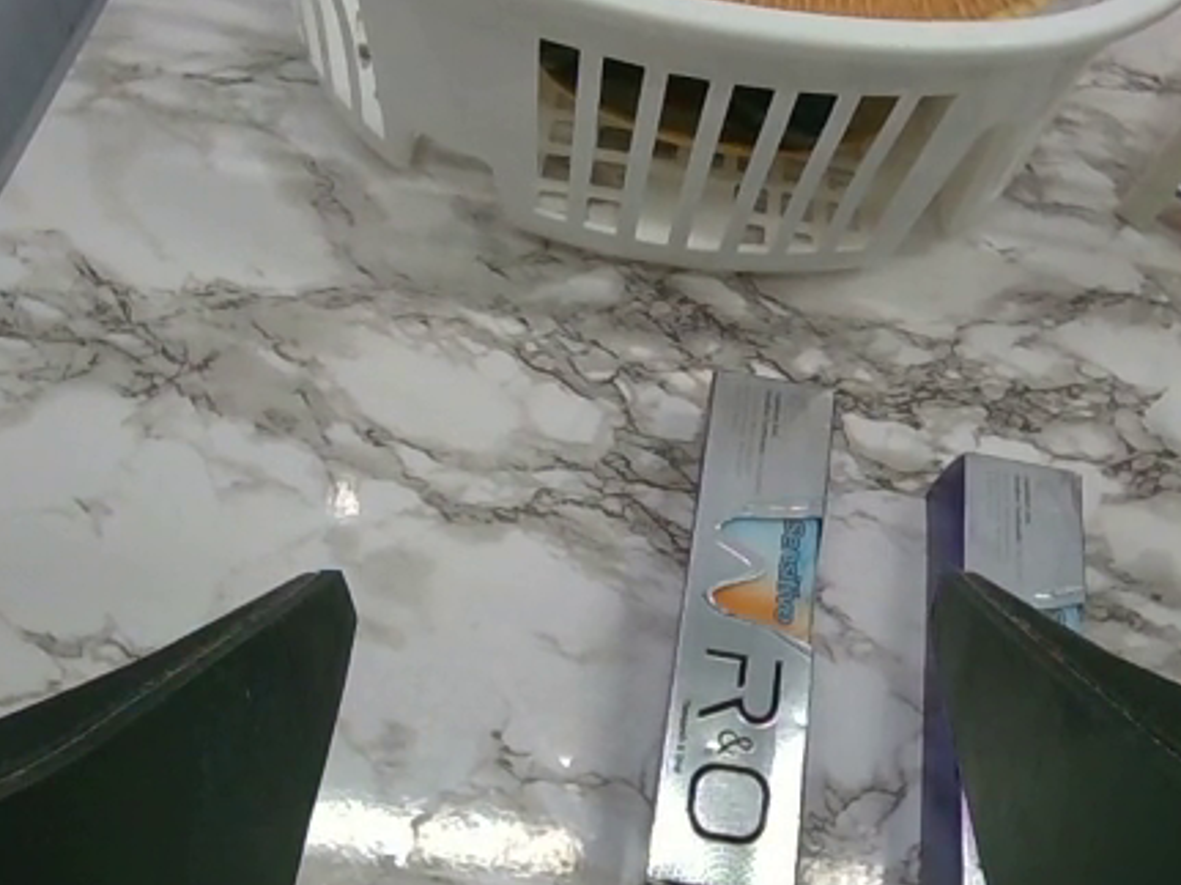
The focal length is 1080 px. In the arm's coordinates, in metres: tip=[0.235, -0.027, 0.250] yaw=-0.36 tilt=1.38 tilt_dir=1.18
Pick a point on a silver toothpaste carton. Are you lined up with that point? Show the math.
Silver toothpaste carton: pixel (727, 831)
Where the gripper would land if it went straight down: (544, 861)
Offset right in the image ≈ 0.054 m
Offset up in the image ≈ 0.004 m
Image right, in the arm's axes = (cos(yaw), sin(yaw)) = (cos(-0.36), sin(-0.36)) = (0.936, -0.352)
Image up, in the arm's axes = (-sin(yaw), cos(yaw)) = (0.352, 0.936)
Move = offset right · image right + offset up · image up = 0.054 · (0.936, -0.352) + 0.004 · (0.352, 0.936) = (0.052, -0.015) m
Target = tip + move = (0.235, -0.027) + (0.052, -0.015) = (0.287, -0.042) m
Distance to move = √(0.052² + (-0.015)²) = 0.054 m
Lined up (within 0.02 m)? 0.054 ≥ 0.02, so no
